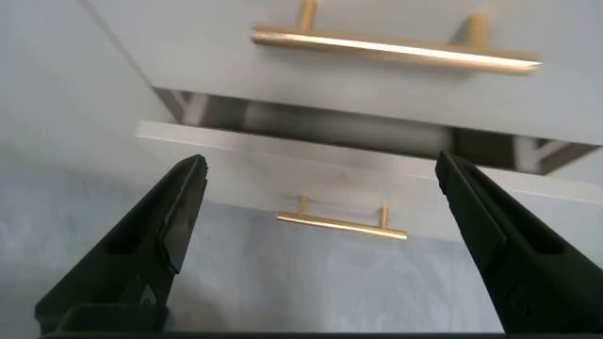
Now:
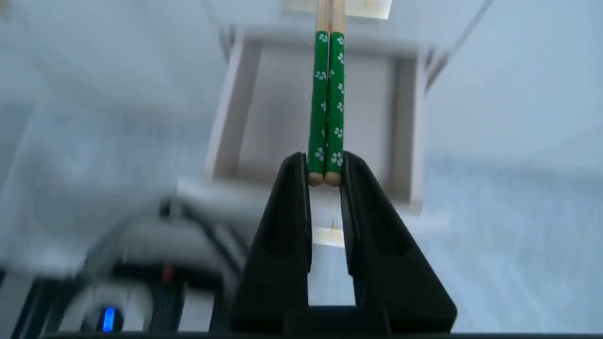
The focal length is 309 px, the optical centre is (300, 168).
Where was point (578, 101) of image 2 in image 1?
out of view
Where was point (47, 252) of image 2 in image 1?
out of view
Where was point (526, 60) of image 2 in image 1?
out of view
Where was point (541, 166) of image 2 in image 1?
out of view
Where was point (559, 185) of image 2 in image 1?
out of view
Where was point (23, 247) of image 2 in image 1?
out of view
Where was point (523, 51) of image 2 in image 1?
out of view
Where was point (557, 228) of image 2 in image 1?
out of view
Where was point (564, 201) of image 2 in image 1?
out of view
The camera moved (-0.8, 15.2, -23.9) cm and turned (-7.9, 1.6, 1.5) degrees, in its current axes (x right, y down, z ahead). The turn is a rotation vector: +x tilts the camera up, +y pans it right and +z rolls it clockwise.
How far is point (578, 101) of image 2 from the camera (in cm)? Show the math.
Match in image 1: out of view, so can't triangulate
Depth by eye: about 65.1 cm
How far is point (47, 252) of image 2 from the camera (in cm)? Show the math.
Match in image 1: out of view, so can't triangulate
Depth by eye: about 98.7 cm
